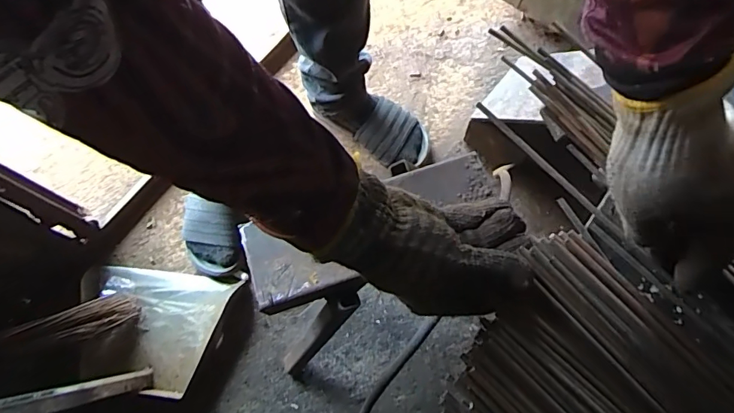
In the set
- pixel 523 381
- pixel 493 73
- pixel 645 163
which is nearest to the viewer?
pixel 645 163

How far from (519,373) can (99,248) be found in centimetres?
70.0

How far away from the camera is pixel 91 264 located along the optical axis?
0.762 m

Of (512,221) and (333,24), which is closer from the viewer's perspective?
(512,221)

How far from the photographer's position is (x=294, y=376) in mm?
742

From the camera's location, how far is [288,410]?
72.8 centimetres

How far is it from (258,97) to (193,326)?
585 mm

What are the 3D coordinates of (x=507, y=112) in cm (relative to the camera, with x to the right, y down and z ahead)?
(22.2, -14.9, 74.5)

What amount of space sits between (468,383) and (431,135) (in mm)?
592

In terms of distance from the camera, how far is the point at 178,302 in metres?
0.765

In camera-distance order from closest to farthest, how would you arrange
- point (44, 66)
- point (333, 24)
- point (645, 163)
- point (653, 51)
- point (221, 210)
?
point (44, 66), point (653, 51), point (645, 163), point (333, 24), point (221, 210)

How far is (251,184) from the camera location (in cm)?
28.3

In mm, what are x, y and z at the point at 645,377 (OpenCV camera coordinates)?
(203, 125, 345)

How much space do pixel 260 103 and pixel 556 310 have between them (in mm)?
263

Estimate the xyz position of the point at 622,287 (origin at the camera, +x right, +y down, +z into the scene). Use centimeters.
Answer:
(19.8, 6.2, 36.6)

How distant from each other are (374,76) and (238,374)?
588mm

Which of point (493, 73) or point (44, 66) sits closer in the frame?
point (44, 66)

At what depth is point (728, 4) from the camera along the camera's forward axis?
23.6cm

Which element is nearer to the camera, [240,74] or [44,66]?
[44,66]

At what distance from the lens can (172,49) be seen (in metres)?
0.240

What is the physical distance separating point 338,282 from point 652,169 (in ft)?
1.017

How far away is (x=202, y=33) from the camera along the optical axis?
0.835 ft

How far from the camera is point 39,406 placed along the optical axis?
515mm
